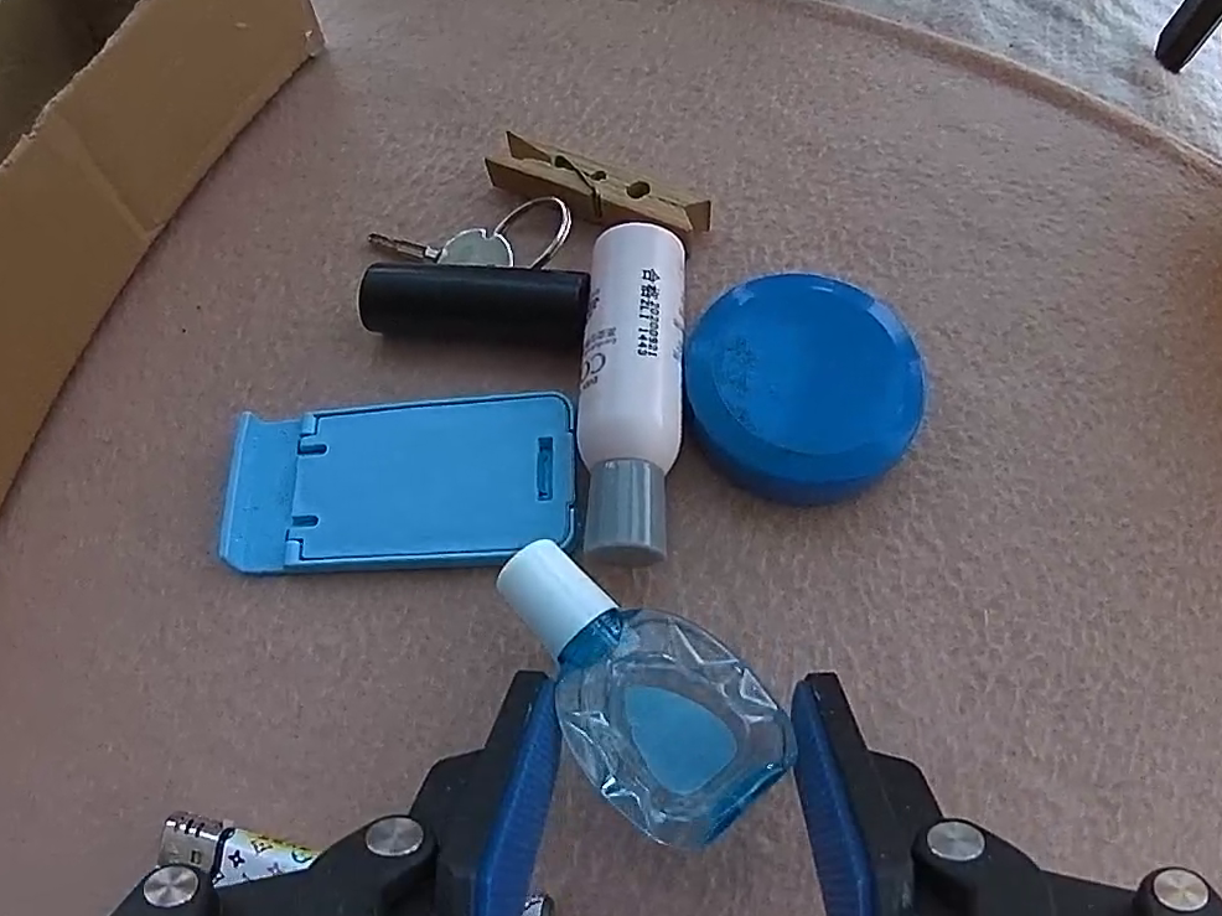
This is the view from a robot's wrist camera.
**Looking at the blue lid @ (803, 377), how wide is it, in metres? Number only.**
0.048

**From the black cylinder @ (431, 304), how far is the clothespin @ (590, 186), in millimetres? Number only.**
47

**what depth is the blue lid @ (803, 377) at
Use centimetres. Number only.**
14.8

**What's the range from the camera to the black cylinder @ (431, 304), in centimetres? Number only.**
15.7

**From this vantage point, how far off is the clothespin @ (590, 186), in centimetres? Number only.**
17.1

